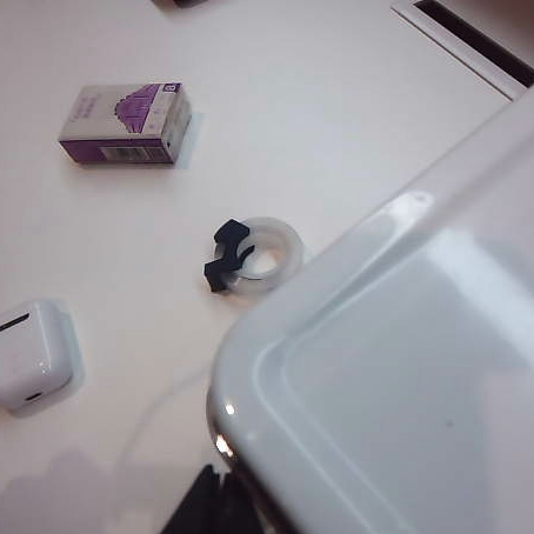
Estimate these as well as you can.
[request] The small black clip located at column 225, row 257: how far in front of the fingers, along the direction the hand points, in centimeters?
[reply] Something like 19.0 centimeters.
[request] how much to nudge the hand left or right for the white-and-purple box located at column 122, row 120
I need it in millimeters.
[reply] 96 millimeters to the left, approximately.
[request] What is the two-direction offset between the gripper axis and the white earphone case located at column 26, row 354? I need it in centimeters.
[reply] It's 11.9 centimeters to the left and 9.2 centimeters down.
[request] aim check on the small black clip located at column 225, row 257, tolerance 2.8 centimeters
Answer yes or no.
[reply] No
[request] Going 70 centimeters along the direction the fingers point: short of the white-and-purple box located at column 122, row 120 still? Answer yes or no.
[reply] No
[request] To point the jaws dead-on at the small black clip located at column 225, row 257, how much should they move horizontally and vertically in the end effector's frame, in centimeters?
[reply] To center the small black clip located at column 225, row 257 on the tool axis, the gripper moves 2.1 centimeters to the left and 5.8 centimeters down.
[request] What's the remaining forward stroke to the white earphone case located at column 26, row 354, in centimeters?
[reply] 14.8 centimeters from the fingertips.
